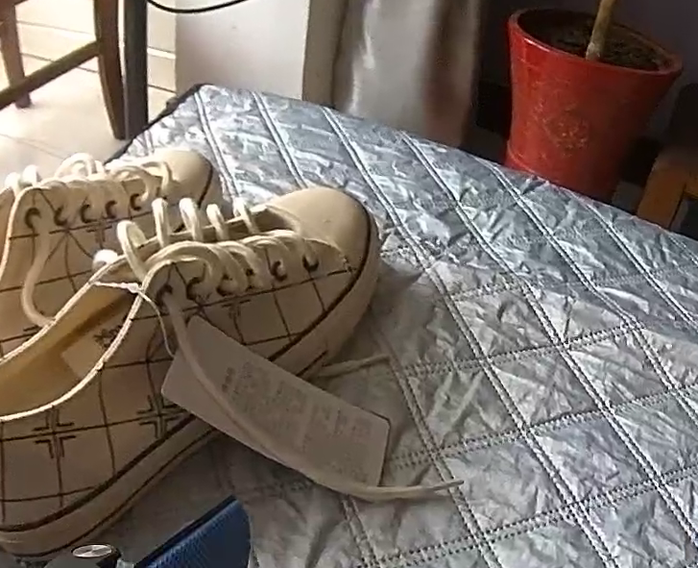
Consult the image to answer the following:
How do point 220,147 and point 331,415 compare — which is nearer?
point 331,415

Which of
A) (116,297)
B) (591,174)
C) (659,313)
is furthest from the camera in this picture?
(591,174)

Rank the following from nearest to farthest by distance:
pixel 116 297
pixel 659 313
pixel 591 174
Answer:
pixel 116 297 → pixel 659 313 → pixel 591 174

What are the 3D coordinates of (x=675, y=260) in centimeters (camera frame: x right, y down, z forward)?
(21.7, -1.8, 41.3)

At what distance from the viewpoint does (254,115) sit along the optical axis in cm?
51.8

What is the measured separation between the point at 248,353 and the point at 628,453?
0.612 ft

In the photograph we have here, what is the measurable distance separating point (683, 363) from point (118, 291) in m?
0.294

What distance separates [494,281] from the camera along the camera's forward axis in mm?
387

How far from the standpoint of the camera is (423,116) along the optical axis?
891mm

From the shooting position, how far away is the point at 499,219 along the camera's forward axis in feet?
1.438

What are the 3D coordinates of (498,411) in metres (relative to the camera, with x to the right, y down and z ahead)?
(0.073, 0.063, 0.320)

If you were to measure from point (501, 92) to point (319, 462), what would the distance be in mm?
763

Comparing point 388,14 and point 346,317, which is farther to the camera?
point 388,14

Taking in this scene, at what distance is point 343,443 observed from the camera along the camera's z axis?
0.292 metres

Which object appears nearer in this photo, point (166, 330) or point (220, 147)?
point (166, 330)

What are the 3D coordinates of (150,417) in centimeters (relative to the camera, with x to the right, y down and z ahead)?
(-8.1, 5.1, 26.0)

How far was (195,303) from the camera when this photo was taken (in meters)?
0.276

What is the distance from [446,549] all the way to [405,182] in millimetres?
270

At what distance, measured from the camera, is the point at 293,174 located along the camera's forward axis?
461mm

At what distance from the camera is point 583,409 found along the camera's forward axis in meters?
0.322

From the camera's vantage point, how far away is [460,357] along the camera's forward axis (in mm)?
346

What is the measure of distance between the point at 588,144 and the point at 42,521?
737 mm

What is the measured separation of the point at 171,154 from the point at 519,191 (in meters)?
0.239
